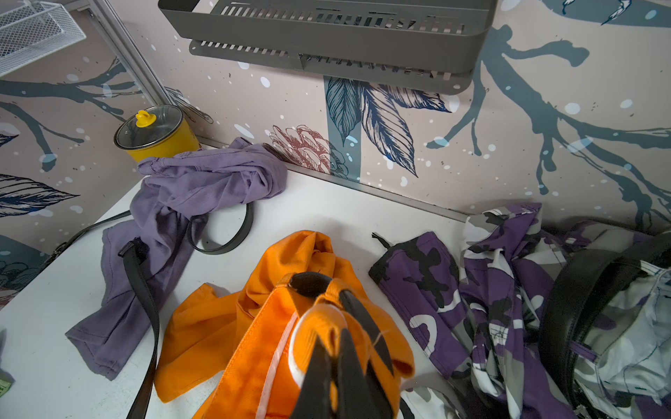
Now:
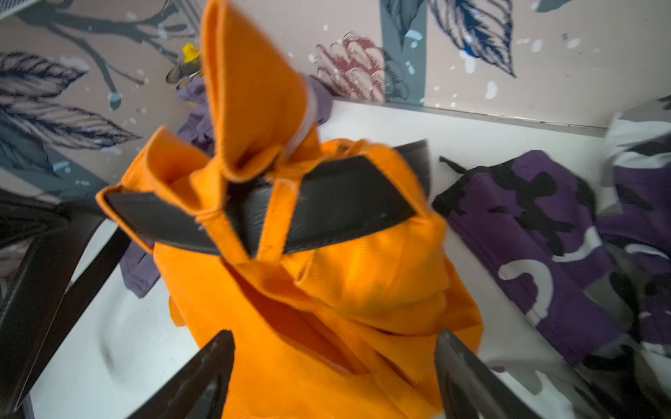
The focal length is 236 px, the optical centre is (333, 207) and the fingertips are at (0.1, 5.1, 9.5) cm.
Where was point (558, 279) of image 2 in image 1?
[439, 325]
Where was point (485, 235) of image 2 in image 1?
[401, 296]
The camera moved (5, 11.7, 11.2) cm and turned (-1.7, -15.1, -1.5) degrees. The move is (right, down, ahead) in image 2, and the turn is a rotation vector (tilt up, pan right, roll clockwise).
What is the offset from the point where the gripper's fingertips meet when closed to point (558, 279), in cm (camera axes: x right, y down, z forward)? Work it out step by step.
Match in image 1: (439, 325)
Lens distortion: small, but non-square pixels can throw off triangulation
Depth by eye ~ 23.6 cm
Right of the camera ~ 22.7 cm
Down from the camera ~ 6.8 cm
Offset = (right, down, depth) - fingertips = (22.7, 6.8, 23.6) - (0.1, 5.1, 9.5) = (22.6, 1.7, 14.1) cm
Between the fingers? no
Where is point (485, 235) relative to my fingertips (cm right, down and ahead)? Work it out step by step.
Match in image 1: (401, 296)
Lens distortion: small, but non-square pixels can throw off triangulation
Depth by eye ~ 28.7 cm
Right of the camera ~ 18.5 cm
Down from the camera ~ 3.2 cm
Offset = (right, down, depth) - fingertips = (18.5, 3.2, 28.7) - (0.1, 5.1, 9.5) = (18.4, -1.9, 19.2) cm
Between the fingers? no
